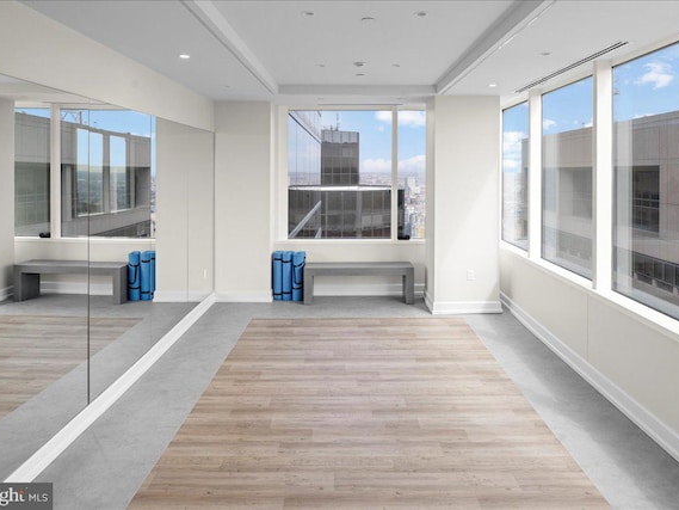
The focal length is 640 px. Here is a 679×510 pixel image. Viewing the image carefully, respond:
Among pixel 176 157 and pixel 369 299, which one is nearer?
pixel 176 157

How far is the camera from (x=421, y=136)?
335 inches

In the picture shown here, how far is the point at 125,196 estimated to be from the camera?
15.8ft

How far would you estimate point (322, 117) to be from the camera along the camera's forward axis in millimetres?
8600

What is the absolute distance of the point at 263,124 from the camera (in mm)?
7692

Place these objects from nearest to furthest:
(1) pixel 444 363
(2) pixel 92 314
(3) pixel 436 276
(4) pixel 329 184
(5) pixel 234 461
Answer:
(5) pixel 234 461 → (2) pixel 92 314 → (1) pixel 444 363 → (3) pixel 436 276 → (4) pixel 329 184

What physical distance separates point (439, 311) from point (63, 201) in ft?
15.2

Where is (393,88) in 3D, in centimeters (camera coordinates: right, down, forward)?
(60, -186, 711)

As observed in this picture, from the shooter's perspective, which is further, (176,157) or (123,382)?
(176,157)

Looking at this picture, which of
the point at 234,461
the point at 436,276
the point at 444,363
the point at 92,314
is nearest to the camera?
the point at 234,461

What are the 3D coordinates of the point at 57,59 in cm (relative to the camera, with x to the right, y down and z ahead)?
(-163, -113, 371)

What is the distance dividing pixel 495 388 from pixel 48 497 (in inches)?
118

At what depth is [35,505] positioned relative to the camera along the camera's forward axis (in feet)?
9.83

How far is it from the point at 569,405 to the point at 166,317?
11.7ft

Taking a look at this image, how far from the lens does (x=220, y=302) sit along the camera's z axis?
25.6 ft

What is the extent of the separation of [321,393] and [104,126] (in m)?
2.37

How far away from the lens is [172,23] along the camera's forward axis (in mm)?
3874

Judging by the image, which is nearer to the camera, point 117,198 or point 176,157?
point 117,198

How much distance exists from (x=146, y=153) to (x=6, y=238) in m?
2.35

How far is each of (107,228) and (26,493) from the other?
189cm

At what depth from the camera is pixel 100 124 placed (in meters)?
4.22

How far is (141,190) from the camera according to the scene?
204 inches

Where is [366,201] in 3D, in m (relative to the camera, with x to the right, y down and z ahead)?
(0.37, -0.73, 8.60)
